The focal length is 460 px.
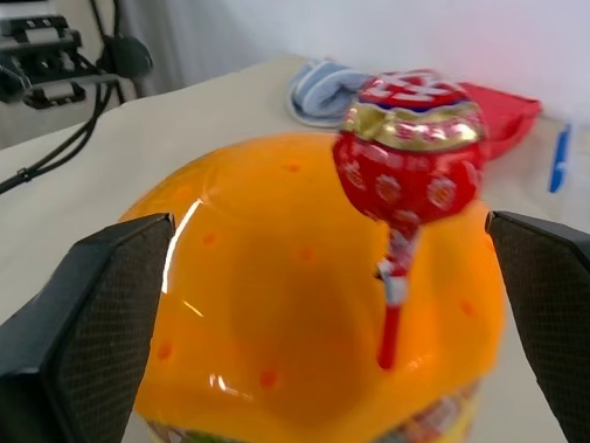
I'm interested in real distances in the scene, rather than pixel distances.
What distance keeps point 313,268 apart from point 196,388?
44 mm

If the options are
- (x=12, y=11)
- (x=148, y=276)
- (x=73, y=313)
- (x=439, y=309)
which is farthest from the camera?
(x=12, y=11)

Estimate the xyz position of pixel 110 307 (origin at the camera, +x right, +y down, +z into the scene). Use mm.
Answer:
(-28, 13, 71)

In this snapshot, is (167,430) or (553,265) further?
(167,430)

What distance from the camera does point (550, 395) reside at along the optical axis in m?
0.079

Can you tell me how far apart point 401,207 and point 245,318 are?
0.059m

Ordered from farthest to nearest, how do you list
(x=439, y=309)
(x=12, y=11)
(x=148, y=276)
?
(x=12, y=11), (x=439, y=309), (x=148, y=276)

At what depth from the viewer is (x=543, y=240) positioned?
0.265ft

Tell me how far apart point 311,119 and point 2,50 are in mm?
463

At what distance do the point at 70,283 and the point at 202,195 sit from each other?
0.319ft

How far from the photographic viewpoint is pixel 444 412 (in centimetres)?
12.8

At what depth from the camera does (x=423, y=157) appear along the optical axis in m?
0.081

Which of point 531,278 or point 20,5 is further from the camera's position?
point 20,5

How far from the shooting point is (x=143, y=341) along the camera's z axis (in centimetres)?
8.4

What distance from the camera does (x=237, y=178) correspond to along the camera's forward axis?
0.164m

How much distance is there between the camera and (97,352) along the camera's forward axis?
67mm

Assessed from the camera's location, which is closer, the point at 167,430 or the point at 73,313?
the point at 73,313

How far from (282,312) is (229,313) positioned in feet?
0.048

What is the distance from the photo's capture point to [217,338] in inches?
4.89

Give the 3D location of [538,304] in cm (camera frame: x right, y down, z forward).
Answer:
(4.4, 1.5, 8.2)

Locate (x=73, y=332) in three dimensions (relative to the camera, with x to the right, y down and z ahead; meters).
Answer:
(-0.029, 0.015, 0.062)

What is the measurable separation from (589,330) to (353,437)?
0.221 ft

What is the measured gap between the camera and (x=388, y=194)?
86 millimetres
